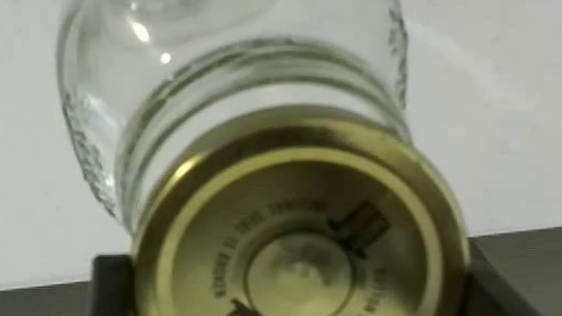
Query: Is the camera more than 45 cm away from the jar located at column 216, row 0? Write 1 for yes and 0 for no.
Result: 0
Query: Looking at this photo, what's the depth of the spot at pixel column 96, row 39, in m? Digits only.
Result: 0.191
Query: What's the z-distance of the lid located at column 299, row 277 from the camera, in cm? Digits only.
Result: 15.8
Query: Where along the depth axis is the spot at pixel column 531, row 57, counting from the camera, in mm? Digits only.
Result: 378
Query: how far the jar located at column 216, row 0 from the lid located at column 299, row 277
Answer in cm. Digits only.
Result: 6.9
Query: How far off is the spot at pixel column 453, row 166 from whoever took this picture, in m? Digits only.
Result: 0.404
